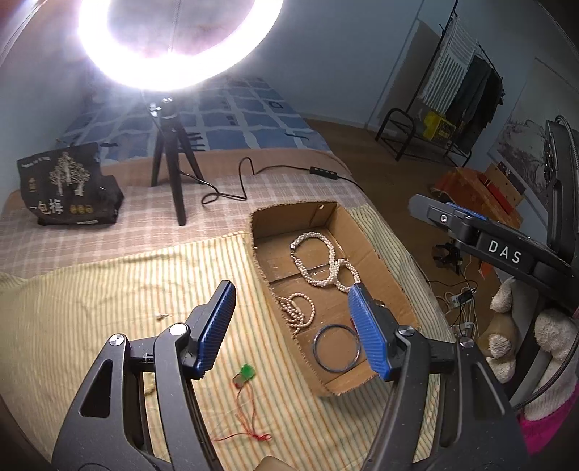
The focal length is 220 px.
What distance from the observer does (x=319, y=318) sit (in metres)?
0.29

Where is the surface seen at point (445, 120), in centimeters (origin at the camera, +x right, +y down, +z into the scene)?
(144.5, -101.3, 152.9)

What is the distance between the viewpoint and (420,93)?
135.2cm

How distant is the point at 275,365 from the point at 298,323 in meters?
0.07

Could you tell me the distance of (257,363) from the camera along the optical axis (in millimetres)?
236

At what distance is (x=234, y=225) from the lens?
370 mm

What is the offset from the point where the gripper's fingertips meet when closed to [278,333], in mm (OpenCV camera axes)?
(-16, 102, 138)

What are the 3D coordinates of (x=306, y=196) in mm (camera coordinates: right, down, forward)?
(33, -69, 469)

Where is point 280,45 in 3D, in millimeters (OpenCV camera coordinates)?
(-67, -1250, 1140)

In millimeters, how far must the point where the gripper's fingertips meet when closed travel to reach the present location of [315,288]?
205

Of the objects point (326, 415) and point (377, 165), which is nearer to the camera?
point (326, 415)

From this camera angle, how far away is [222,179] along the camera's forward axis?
436 mm

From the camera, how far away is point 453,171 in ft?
4.08

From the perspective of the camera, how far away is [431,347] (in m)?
0.07

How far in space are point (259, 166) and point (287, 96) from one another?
1331 millimetres

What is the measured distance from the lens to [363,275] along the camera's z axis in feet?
1.15

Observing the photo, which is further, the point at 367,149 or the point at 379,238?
the point at 367,149

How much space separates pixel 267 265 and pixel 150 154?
42.2 centimetres

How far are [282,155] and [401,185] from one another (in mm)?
1147

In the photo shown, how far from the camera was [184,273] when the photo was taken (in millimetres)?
286

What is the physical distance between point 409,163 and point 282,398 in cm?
198.0

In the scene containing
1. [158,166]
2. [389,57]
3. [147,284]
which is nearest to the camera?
[147,284]

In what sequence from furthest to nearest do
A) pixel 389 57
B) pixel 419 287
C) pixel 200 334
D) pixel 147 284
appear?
pixel 389 57 → pixel 419 287 → pixel 147 284 → pixel 200 334

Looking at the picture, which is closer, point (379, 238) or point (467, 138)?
point (379, 238)

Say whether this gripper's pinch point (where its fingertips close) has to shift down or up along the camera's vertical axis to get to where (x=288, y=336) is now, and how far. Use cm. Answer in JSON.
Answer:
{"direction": "down", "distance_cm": 8.3}

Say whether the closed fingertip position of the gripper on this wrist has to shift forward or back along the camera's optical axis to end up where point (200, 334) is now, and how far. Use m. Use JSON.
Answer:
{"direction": "back", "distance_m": 0.056}

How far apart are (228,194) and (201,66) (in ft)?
0.81
